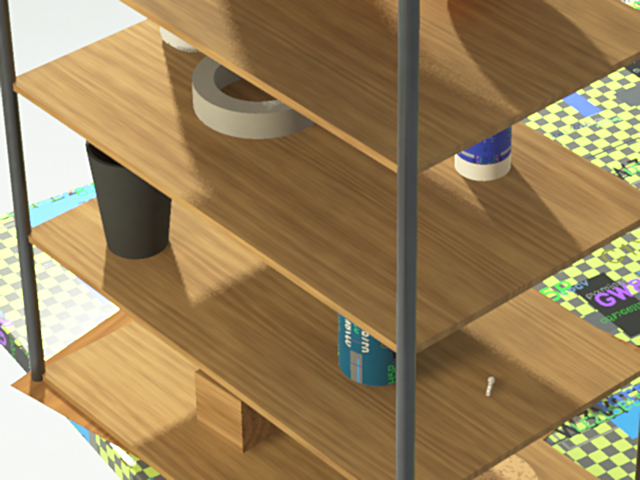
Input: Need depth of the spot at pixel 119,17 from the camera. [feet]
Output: 13.3
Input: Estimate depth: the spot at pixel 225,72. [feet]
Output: 6.7
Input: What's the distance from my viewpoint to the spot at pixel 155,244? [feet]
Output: 7.0
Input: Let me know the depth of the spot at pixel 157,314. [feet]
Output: 6.8
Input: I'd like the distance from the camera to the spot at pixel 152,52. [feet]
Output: 6.9
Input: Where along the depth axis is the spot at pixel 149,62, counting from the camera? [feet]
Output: 6.9
